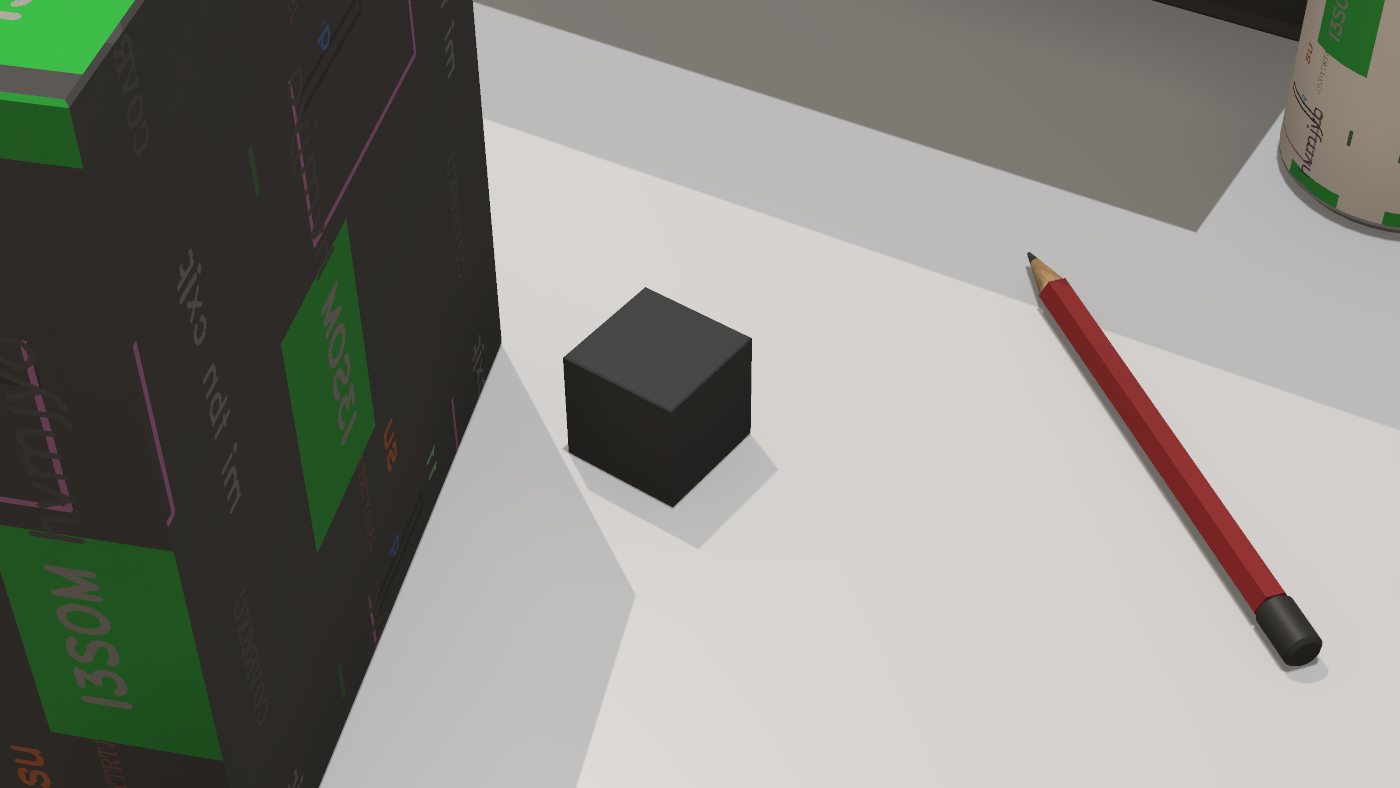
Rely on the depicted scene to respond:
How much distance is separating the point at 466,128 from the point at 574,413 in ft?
0.236

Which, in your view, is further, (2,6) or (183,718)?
(183,718)

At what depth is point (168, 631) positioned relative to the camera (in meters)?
0.391

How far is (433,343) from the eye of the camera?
51.4 centimetres

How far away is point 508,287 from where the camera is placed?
1.948 ft

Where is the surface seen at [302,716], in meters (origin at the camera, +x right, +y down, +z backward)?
(-0.080, 0.065, -0.457)

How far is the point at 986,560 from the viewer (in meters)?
0.522

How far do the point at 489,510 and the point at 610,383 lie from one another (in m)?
0.043

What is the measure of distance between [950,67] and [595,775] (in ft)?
0.900

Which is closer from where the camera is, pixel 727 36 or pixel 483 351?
pixel 483 351

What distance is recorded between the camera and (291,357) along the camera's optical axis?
0.421 meters

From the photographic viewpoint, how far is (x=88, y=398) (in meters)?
0.355

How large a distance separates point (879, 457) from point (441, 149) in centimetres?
13.0

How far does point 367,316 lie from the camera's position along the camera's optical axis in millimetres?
463

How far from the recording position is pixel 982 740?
19.05 inches

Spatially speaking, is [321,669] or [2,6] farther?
[321,669]

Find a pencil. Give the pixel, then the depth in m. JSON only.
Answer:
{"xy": [1180, 473], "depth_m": 0.530}

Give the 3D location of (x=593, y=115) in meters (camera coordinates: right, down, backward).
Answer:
(-0.030, -0.079, -0.649)
